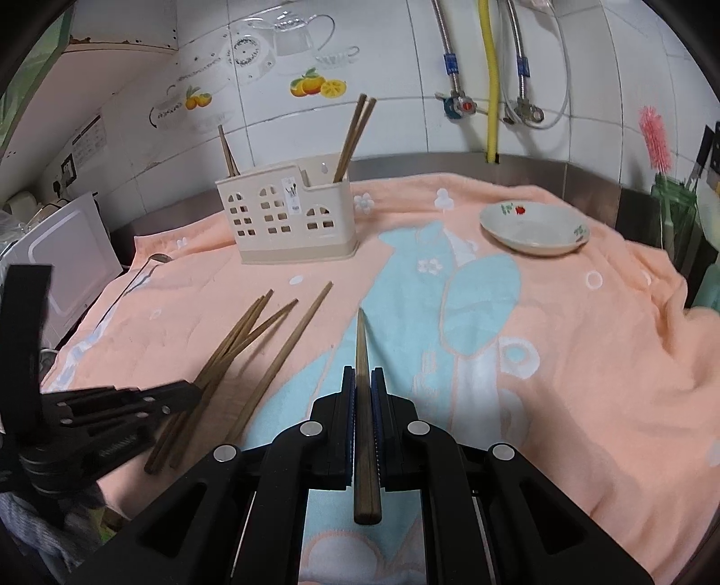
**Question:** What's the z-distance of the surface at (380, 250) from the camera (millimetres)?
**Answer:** 393 millimetres.

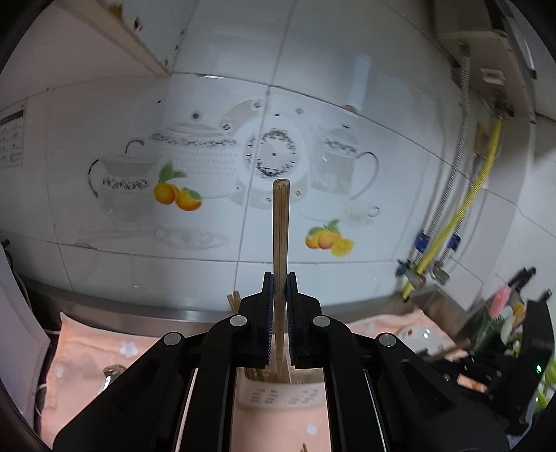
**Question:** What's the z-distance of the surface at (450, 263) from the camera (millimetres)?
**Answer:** 527 millimetres.

